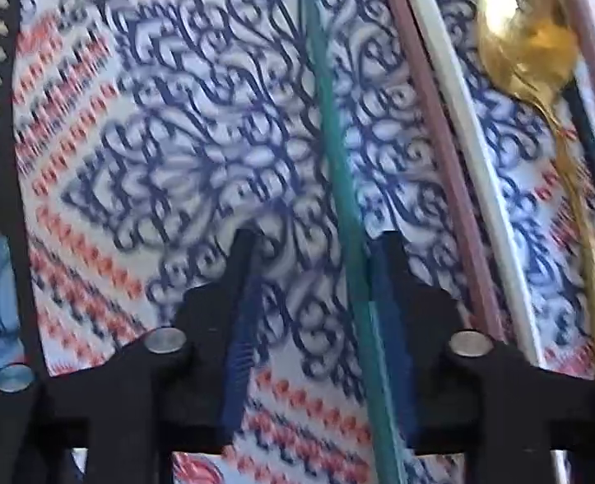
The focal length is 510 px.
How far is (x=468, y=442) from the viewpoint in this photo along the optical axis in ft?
0.238

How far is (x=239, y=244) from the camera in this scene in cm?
11.7

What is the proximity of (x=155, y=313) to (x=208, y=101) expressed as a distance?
2.35 inches

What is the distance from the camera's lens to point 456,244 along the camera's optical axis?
130 millimetres

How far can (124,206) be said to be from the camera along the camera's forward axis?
0.133 meters

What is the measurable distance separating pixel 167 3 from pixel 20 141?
0.201 feet

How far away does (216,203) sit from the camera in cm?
13.2

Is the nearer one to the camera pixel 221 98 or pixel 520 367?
pixel 520 367

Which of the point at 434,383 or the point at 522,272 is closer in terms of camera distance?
the point at 434,383

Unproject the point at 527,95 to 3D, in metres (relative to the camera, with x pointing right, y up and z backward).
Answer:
(0.066, 0.040, -0.130)

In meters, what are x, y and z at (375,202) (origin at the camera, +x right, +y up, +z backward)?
(0.021, 0.010, -0.132)

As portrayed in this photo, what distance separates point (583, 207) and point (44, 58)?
16.7 cm

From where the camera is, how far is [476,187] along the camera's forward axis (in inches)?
5.02

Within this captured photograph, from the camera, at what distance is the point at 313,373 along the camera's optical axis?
12.9 cm

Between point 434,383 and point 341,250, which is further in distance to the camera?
point 341,250

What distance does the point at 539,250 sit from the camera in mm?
130

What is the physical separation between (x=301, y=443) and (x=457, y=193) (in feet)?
0.256

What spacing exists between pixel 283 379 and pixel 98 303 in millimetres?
53

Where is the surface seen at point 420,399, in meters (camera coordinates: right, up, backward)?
(0.019, -0.026, -0.076)

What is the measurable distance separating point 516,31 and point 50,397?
0.140m

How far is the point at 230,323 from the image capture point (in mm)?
92
